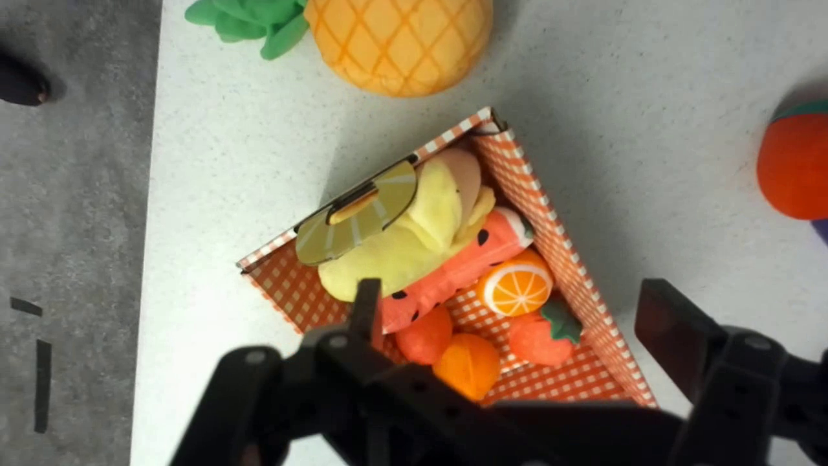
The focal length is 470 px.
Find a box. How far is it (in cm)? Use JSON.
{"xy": [586, 298], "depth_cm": 29.9}
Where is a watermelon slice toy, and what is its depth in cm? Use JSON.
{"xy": [446, 272], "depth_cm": 33.3}
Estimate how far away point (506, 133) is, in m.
0.238
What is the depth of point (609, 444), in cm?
8.5
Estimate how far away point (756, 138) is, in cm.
33.5
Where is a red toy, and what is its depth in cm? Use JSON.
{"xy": [799, 169], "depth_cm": 28.5}
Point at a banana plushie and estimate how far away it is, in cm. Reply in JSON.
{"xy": [381, 261], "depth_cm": 28.0}
